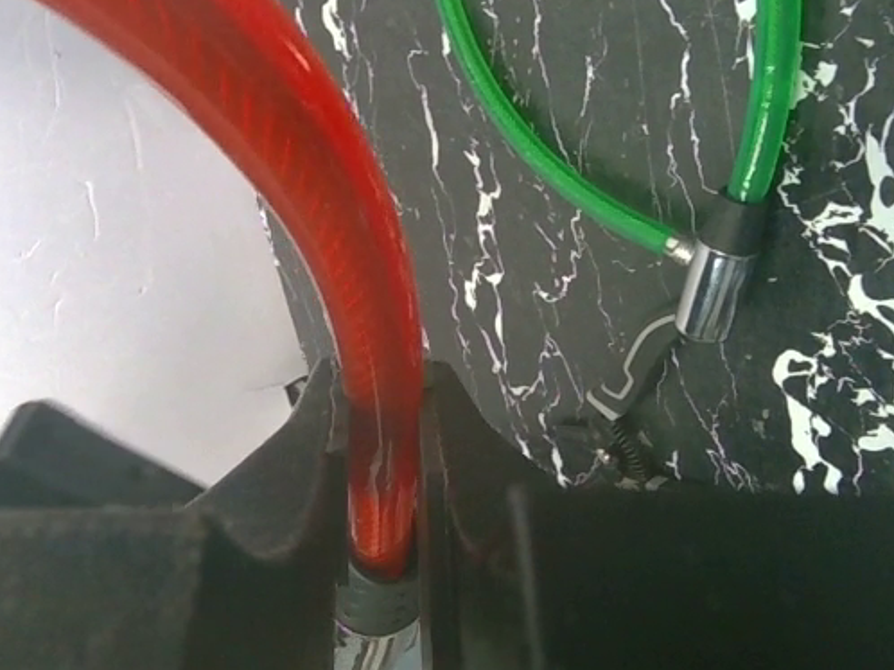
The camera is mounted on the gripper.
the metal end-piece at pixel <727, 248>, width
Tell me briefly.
About 20 millimeters.
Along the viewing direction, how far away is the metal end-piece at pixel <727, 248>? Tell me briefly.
Close to 274 millimeters.
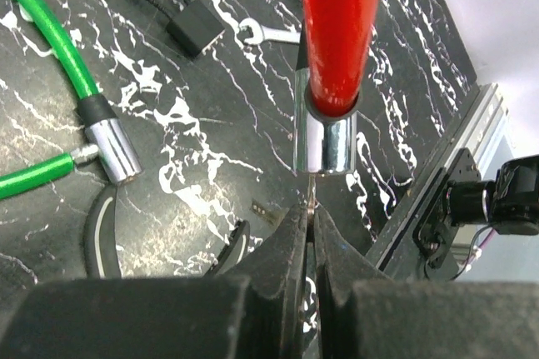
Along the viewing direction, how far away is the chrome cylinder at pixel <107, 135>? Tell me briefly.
Close to 227 millimeters.
